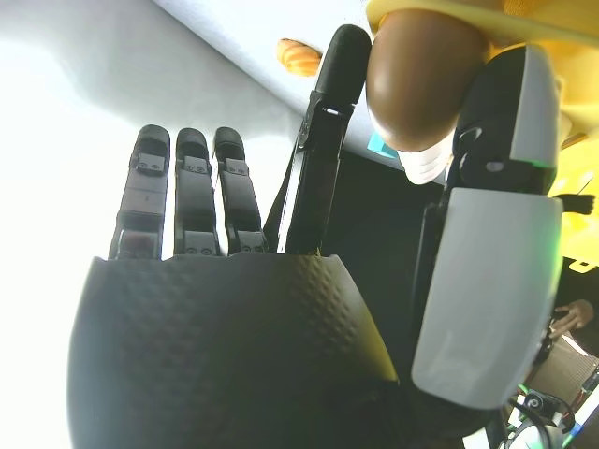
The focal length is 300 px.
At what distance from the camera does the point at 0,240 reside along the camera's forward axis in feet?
0.823
